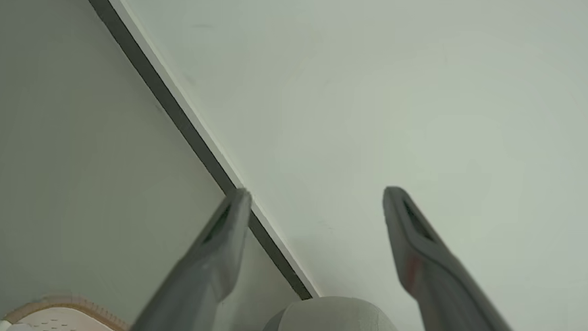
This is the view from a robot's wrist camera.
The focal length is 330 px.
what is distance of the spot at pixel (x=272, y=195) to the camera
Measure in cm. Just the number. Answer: 88.5
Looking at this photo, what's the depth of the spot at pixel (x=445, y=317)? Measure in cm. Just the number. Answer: 6.3
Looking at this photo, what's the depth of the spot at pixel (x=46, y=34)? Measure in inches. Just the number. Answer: 22.9
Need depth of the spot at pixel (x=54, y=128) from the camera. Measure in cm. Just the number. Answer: 54.1
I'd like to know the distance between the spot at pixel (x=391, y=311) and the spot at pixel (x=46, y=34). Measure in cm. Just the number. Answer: 114.3
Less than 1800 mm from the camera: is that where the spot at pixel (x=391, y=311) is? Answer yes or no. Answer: Yes
